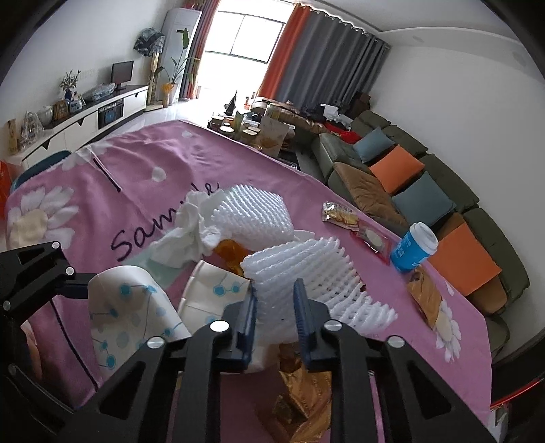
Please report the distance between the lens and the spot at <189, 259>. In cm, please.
approx. 18.8 cm

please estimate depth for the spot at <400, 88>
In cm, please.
approx. 202.3 cm

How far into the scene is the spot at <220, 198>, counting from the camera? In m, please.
approx. 0.217 m

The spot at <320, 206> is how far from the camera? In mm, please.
approx. 344 mm

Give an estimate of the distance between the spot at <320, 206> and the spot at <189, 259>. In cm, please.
approx. 23.4 cm

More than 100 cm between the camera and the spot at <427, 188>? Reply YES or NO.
YES

